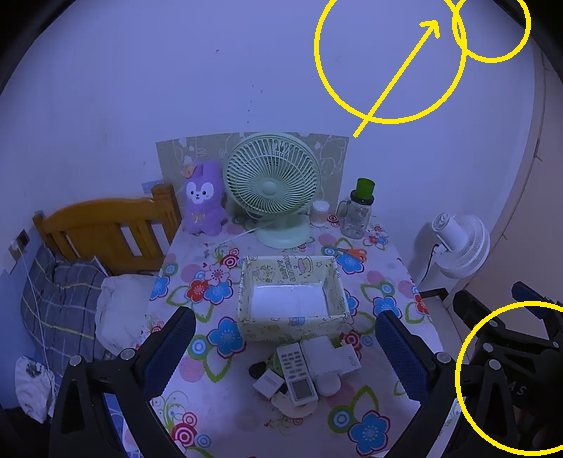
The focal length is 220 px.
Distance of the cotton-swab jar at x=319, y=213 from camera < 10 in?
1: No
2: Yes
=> 1: No
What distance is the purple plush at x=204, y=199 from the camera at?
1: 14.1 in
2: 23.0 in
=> 2: 23.0 in
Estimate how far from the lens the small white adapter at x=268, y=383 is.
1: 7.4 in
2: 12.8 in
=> 2: 12.8 in
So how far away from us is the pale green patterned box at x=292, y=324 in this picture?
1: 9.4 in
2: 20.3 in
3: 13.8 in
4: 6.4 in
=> 3: 13.8 in
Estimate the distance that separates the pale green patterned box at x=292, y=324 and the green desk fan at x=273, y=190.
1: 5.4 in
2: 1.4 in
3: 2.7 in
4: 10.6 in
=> 4: 10.6 in
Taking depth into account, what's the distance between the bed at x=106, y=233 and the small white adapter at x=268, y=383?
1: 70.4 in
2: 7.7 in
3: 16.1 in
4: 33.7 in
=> 4: 33.7 in
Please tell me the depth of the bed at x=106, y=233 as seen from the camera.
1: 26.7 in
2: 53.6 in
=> 1: 26.7 in
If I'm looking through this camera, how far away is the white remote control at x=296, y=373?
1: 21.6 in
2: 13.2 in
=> 2: 13.2 in
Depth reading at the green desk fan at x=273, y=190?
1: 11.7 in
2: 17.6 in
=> 2: 17.6 in
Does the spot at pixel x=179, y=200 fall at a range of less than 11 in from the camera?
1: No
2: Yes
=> 1: No
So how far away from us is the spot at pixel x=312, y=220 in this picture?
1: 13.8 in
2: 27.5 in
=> 2: 27.5 in
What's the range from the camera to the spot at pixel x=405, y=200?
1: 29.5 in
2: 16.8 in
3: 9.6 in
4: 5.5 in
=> 1: 29.5 in
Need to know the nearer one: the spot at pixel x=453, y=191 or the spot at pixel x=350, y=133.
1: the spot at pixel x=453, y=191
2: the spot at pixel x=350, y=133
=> 2: the spot at pixel x=350, y=133
